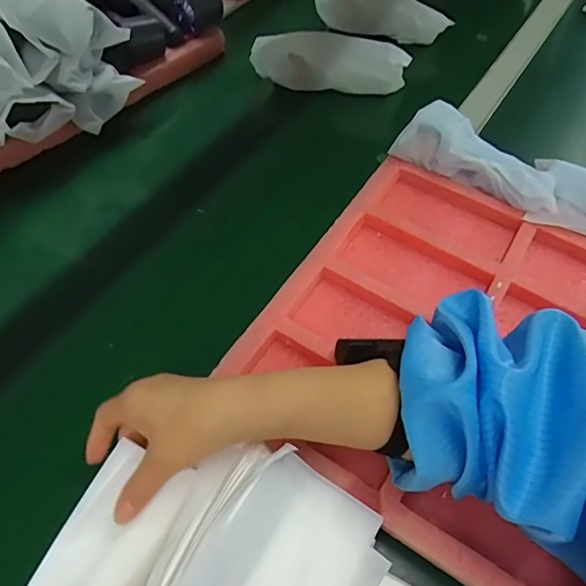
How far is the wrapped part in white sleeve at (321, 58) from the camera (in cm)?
62.9
